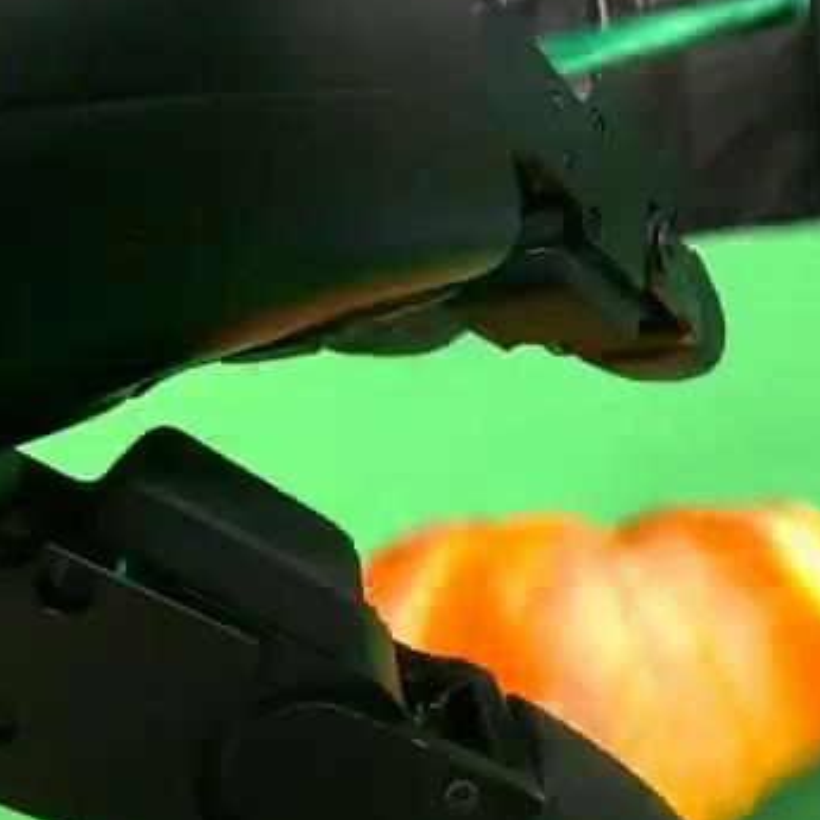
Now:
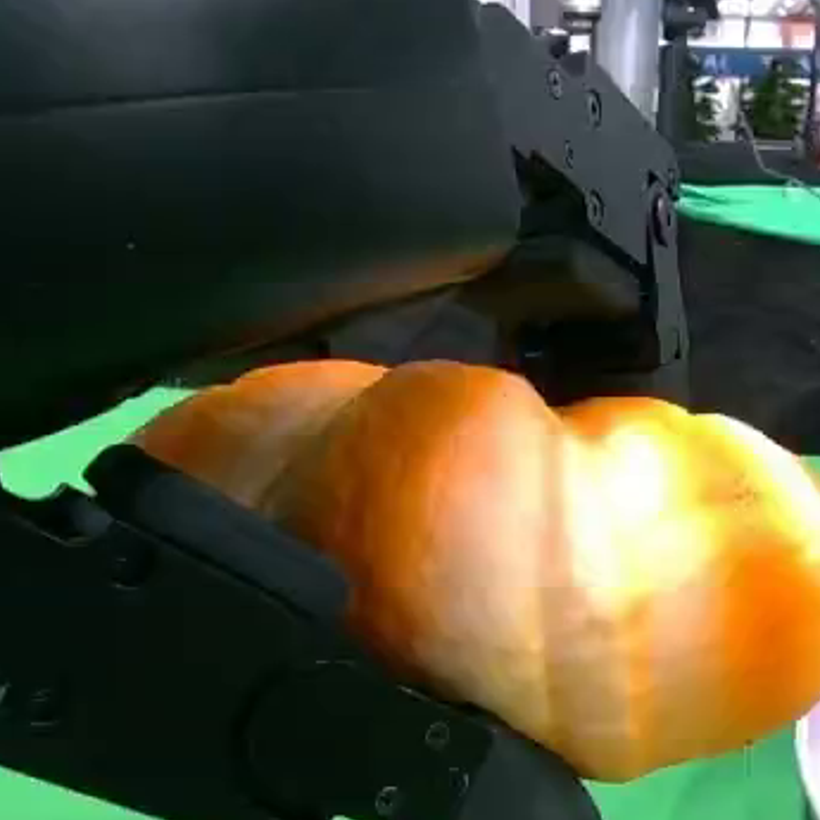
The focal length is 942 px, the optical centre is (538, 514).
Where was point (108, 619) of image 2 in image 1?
on the gripper
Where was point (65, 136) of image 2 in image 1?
on the gripper
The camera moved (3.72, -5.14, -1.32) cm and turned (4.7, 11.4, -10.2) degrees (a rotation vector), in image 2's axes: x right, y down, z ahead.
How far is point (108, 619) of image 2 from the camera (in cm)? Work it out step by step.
In image 1: it moves with the camera, so can't triangulate
Estimated depth ≈ 7.8 cm
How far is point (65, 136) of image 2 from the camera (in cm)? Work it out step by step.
In image 1: it moves with the camera, so can't triangulate
Estimated depth ≈ 5.9 cm
